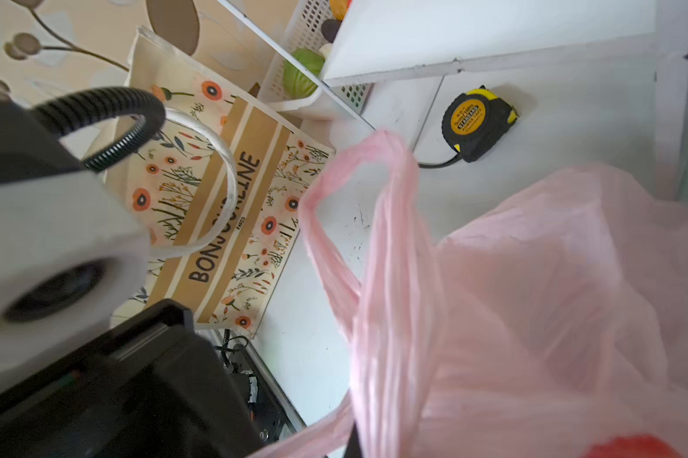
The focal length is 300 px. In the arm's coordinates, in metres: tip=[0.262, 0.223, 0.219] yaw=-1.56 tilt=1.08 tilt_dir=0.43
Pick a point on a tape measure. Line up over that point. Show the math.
Tape measure: pixel (478, 123)
Going straight down, the gripper lands at: (455, 389)
Error right in the image: about 0.002 m
Error up in the image: about 0.242 m
Image right, in the arm's axes = (cos(yaw), sin(yaw)) = (cos(-1.56), sin(-1.56)) = (0.011, -1.000)
Image up, in the arm's axes = (-sin(yaw), cos(yaw)) = (1.000, 0.011)
Move = error right * image right + error up * image up = 0.002 * (0.011, -1.000) + 0.242 * (1.000, 0.011) = (0.242, 0.001) m
Goal = tip + move = (0.262, 0.223) + (0.242, 0.001) = (0.504, 0.224) m
Length of the move = sqrt(0.242^2 + 0.001^2) = 0.242 m
Lined up before the move (within 0.02 m)? 0.242 >= 0.02, so no
